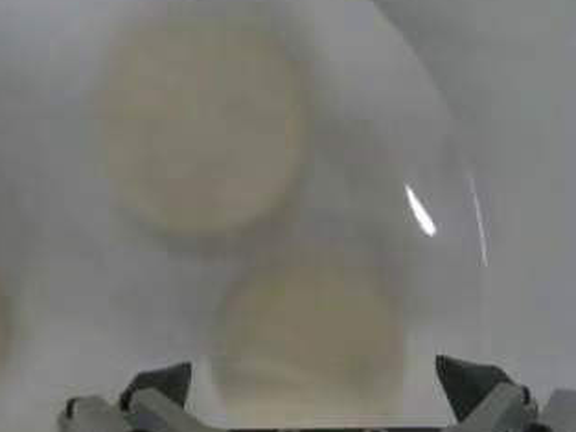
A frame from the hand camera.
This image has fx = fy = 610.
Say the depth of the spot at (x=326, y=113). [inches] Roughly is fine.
10 in
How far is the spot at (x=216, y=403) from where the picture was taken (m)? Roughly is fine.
0.24 m
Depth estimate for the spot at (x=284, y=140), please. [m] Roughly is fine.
0.25 m
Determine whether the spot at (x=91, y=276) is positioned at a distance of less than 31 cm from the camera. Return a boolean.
True
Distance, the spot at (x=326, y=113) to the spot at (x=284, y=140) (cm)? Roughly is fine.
2 cm
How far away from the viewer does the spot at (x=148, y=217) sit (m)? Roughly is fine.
0.23 m
